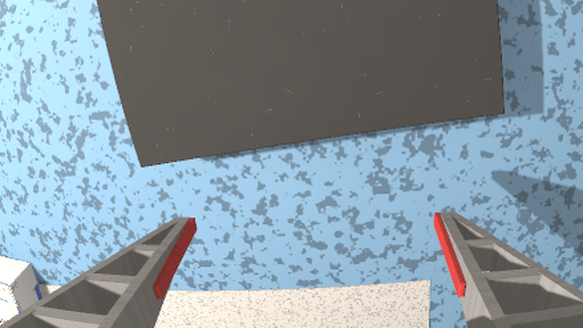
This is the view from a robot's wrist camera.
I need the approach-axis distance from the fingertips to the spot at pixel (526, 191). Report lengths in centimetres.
approx. 13.4 centimetres

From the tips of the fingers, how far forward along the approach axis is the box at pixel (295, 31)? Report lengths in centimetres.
approx. 9.8 centimetres

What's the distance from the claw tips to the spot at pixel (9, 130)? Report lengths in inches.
approx. 10.8 inches

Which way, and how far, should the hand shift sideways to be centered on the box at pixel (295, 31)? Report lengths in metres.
left: 0.013 metres

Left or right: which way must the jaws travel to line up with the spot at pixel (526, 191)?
right

